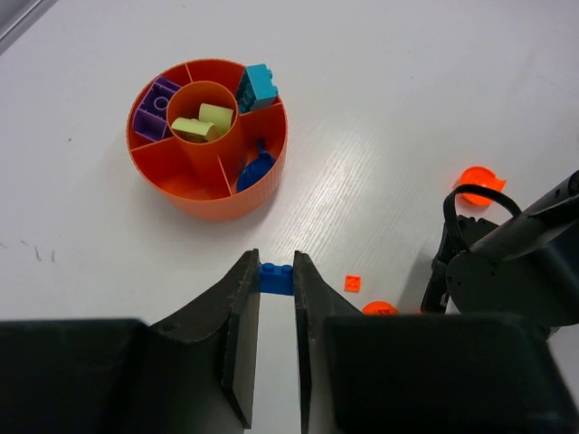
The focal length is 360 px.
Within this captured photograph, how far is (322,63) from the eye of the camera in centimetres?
46.2

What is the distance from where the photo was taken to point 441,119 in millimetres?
447

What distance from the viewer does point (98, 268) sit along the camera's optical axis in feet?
1.255

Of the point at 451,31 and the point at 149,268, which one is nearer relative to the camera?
the point at 149,268

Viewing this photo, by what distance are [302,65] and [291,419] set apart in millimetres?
414

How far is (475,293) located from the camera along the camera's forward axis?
19.1 centimetres

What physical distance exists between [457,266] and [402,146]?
26.7 centimetres

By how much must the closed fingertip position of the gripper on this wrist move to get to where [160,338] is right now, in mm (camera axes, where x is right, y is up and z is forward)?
(-9, 4, -108)

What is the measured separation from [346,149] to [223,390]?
39.1cm

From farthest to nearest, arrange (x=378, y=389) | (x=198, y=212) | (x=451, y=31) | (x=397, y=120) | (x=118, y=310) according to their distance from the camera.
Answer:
1. (x=451, y=31)
2. (x=397, y=120)
3. (x=118, y=310)
4. (x=198, y=212)
5. (x=378, y=389)

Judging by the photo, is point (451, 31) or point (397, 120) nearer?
point (397, 120)

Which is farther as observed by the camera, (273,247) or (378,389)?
(273,247)

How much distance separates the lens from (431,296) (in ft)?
0.970

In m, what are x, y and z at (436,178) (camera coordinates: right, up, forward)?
(0.173, 0.047, 0.426)

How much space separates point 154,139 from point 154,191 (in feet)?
0.291

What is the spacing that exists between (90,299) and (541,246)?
39.9cm

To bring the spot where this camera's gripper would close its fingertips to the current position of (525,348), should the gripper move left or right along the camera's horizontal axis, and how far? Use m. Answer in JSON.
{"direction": "right", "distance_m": 0.028}

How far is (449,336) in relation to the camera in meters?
0.032

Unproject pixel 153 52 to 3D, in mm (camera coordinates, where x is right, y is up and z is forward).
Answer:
(-181, 214, 457)

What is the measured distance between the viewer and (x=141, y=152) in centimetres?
32.5

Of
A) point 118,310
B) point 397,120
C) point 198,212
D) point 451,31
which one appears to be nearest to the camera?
point 198,212

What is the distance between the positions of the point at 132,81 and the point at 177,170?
0.523 feet

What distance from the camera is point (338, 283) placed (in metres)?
0.389

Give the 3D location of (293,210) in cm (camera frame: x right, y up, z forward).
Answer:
(0.1, 0.8, 40.8)

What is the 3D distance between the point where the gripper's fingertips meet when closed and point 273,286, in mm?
13

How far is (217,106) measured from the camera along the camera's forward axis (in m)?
0.331

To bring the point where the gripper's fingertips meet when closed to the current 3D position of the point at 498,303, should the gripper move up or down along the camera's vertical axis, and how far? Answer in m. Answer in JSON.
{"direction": "down", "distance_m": 0.025}
